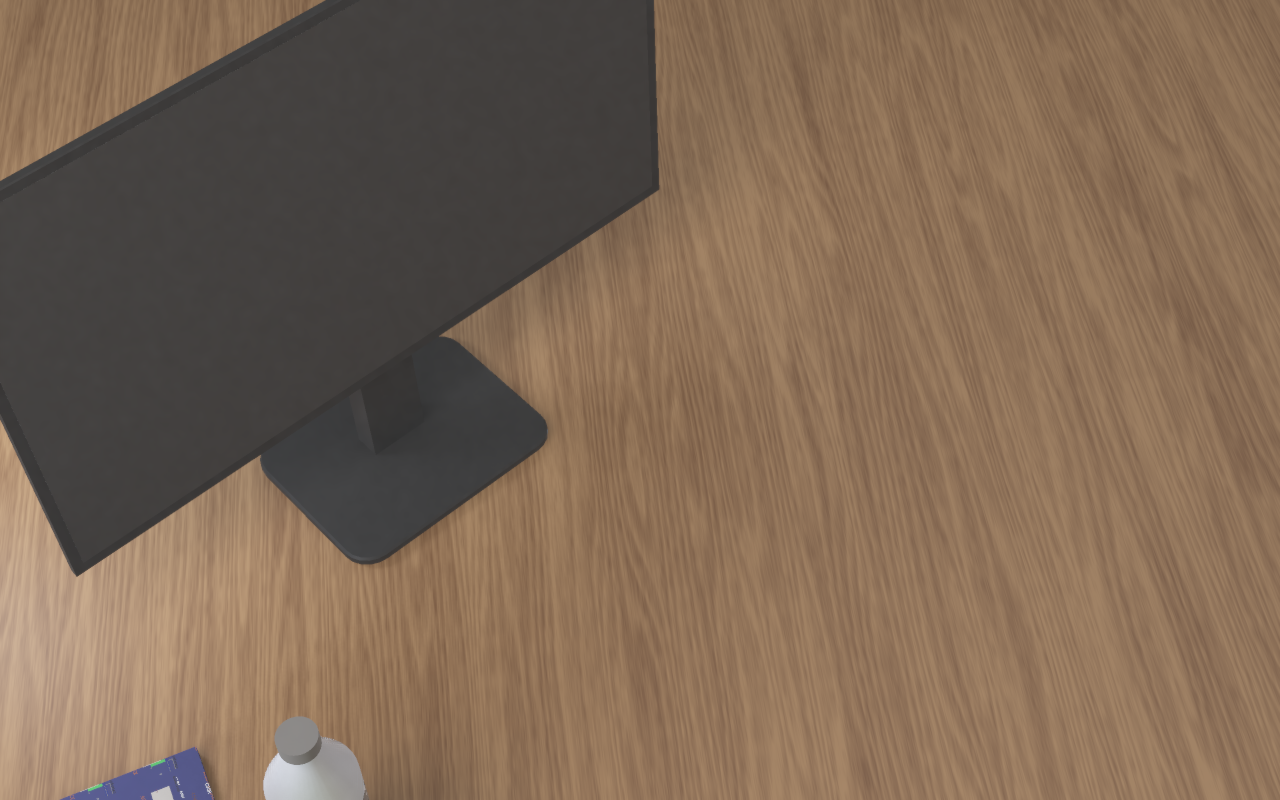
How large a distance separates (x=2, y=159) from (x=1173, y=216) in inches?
46.77

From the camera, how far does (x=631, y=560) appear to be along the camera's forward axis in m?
1.60

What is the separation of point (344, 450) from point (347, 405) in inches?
2.03

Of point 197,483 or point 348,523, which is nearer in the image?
point 197,483

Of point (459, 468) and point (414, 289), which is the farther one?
point (459, 468)

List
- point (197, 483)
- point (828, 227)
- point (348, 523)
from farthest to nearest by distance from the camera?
point (828, 227), point (348, 523), point (197, 483)

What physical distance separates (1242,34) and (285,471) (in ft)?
3.66

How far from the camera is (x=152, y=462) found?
145.2cm

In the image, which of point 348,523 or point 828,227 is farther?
point 828,227

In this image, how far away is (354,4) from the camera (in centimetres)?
131.7

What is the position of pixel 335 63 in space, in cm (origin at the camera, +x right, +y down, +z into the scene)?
(-21.7, -24.0, 133.8)

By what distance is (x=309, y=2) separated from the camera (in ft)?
6.85

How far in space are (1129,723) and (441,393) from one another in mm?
666

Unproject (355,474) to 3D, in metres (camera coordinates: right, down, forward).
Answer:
(-0.251, 0.066, 1.658)

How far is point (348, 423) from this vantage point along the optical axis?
1.70m

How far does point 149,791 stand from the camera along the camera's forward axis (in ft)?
4.81

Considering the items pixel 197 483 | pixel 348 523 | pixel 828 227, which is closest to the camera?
pixel 197 483

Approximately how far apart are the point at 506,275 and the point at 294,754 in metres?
0.52

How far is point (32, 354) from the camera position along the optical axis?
4.260ft

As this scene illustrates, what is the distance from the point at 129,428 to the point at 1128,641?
32.05 inches

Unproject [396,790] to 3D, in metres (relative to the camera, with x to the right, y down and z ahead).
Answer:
(-0.191, 0.306, 1.474)

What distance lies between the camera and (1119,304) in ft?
5.81

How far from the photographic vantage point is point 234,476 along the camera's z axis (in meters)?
1.67
